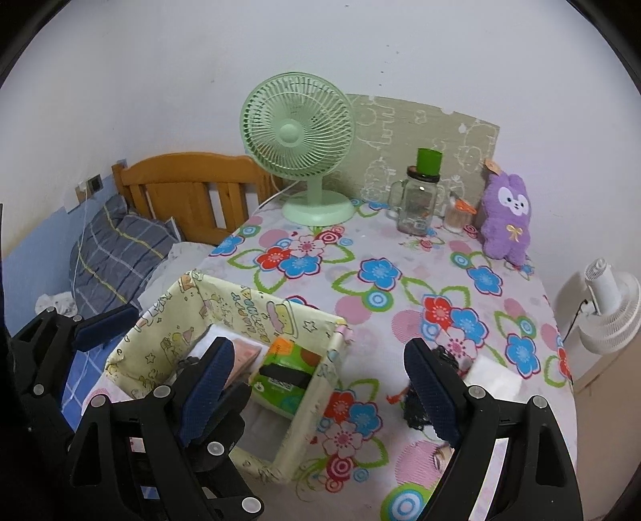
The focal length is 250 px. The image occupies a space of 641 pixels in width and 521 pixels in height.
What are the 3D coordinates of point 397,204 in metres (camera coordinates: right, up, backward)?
(0.211, 0.187, -0.619)

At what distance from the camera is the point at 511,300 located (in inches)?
14.01

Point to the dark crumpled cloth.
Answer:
[416, 404]

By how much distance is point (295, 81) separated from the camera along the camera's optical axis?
31.7 centimetres

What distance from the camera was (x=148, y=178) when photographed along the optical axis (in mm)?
807

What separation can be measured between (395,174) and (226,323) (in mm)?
527

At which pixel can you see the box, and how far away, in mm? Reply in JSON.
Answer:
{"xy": [316, 396], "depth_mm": 166}

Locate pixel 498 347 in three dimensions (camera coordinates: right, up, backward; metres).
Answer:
(0.270, -0.110, -0.287)

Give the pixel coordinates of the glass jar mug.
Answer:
(418,208)

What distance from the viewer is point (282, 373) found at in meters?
0.22

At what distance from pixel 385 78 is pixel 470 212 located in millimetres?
366

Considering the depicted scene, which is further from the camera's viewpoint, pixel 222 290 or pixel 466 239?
pixel 466 239

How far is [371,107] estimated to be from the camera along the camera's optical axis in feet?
1.58

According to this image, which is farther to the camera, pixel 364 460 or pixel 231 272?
pixel 231 272

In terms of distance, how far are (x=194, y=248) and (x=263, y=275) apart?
1.088 feet

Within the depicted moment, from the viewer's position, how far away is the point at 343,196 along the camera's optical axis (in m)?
0.61

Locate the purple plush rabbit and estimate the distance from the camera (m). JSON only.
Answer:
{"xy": [506, 216], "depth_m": 0.415}

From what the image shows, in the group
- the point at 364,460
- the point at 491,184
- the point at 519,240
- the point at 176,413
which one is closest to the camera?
the point at 176,413

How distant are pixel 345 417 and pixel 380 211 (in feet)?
1.61

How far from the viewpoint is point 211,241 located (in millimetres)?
903

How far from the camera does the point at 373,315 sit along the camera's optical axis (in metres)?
0.35
